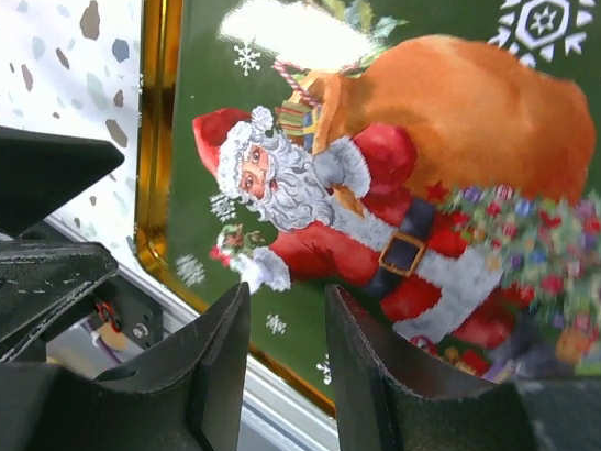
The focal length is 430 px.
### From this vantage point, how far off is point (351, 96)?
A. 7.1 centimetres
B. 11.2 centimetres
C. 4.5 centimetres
B. 11.2 centimetres

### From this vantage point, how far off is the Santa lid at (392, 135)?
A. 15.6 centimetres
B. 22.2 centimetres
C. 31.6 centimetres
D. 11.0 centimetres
D. 11.0 centimetres

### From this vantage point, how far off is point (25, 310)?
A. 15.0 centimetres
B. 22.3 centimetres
A. 15.0 centimetres

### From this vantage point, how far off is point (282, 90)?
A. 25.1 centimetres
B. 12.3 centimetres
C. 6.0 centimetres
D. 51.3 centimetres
B. 12.3 centimetres

